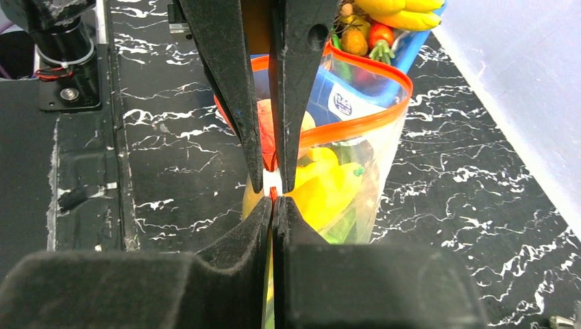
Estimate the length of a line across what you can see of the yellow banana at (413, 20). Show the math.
Actual size ≈ 10.6 cm
Opposite edges: (372, 17), (440, 23)
Size in pixels = √((440 − 372)² + (23 − 17)²) = 68 px
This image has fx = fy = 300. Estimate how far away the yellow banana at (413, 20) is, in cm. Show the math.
Distance from the camera = focal length × actual size / size in pixels = 300 × 10.6 / 68 = 46.8 cm
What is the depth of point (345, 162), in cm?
17.3
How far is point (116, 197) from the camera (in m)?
0.351
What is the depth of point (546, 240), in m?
0.504
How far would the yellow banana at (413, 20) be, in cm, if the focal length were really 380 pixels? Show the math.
Distance from the camera = focal length × actual size / size in pixels = 380 × 10.6 / 68 = 59.2 cm
